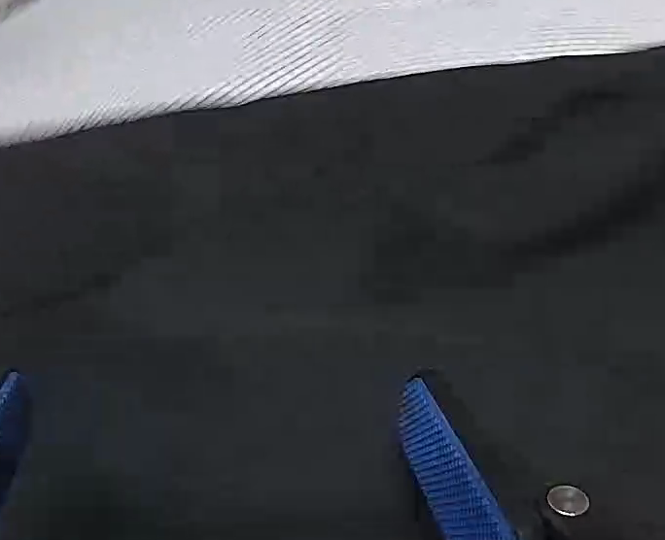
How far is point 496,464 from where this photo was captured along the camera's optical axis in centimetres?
9.2

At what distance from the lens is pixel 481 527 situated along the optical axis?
8.3 centimetres

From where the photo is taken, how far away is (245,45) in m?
0.423

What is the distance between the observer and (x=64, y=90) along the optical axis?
414mm

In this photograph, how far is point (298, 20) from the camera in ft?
1.444

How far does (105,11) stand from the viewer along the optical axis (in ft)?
1.754

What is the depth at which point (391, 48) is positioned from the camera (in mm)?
385

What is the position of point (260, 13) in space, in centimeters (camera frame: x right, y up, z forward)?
(-5.4, 21.3, 46.4)

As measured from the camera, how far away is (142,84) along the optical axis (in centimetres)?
40.2

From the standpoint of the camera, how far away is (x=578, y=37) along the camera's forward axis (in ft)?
1.215
